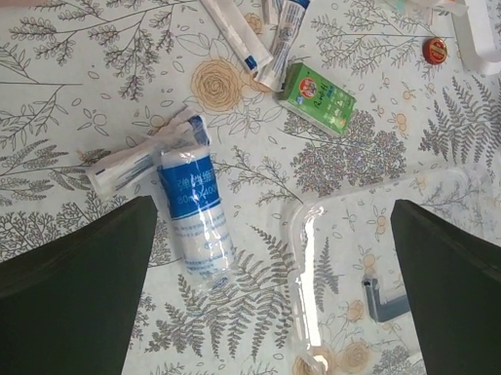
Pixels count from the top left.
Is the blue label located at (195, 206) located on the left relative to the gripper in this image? yes
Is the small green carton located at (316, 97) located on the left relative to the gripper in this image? no
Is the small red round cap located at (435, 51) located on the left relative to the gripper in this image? no
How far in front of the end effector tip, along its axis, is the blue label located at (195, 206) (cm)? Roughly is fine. 6 cm.
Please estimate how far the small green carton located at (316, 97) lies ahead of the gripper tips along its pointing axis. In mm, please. Estimated 160 mm.
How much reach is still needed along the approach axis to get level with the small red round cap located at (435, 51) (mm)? The small red round cap located at (435, 51) is 253 mm ahead.
